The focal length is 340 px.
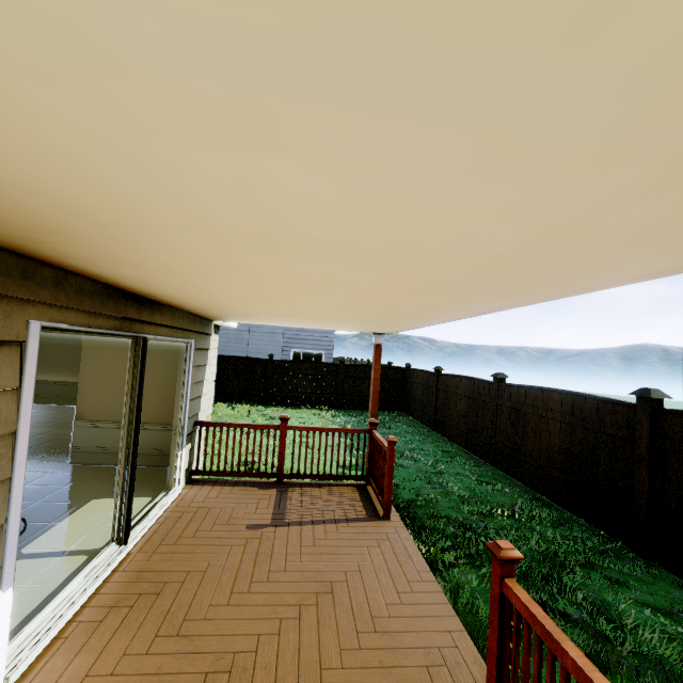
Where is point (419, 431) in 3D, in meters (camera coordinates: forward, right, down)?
(11.57, 2.66, 3.06)

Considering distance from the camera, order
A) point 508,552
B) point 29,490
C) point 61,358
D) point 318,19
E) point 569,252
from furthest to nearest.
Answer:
point 61,358 > point 29,490 > point 508,552 > point 569,252 > point 318,19

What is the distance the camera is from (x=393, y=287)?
2.08 metres

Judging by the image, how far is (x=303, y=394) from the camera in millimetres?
15102

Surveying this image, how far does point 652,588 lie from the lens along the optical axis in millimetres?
3916

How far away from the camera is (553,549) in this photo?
4.59 metres

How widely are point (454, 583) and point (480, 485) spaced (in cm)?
351

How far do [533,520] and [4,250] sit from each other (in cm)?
692

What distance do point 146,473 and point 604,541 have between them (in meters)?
6.91

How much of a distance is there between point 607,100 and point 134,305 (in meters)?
3.52

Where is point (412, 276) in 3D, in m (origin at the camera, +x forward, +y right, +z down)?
(1.78, 0.37, -0.34)

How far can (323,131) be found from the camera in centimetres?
67

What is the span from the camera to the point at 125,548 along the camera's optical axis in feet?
10.8

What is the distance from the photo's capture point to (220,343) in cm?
1991

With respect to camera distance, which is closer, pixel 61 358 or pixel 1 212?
pixel 1 212

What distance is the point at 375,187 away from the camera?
0.87m

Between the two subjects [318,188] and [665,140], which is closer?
[665,140]

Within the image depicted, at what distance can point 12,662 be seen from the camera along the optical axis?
6.78 ft

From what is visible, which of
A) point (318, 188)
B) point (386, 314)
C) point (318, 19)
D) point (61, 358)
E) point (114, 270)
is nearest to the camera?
point (318, 19)

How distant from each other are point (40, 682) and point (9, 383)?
5.90 feet

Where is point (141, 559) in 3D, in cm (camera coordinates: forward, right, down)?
(322, -189, 206)

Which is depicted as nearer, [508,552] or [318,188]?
[318,188]

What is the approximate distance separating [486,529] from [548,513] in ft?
5.00
